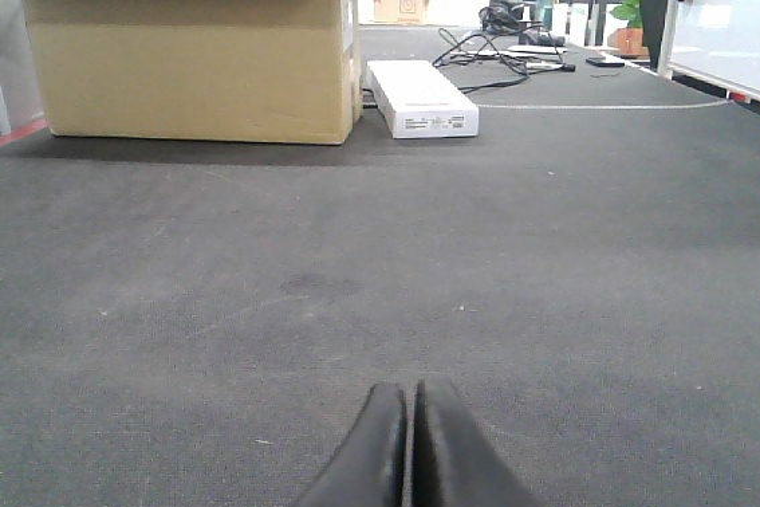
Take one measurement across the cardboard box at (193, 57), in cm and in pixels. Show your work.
True size ≈ 47.9 cm
Endpoints: (34, 57), (358, 57)
Apparent size = 358 − 34 = 324 px
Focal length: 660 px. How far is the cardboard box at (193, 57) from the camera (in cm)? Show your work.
Distance from the camera = focal length × true size ÷ apparent size = 660 × 47.9 ÷ 324 = 97.6 cm
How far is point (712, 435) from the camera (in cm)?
39.4
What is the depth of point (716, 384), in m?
0.442
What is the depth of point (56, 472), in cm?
35.8
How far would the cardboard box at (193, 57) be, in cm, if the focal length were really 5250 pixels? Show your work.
Distance from the camera = focal length × true size ÷ apparent size = 5250 × 47.9 ÷ 324 = 776.2 cm
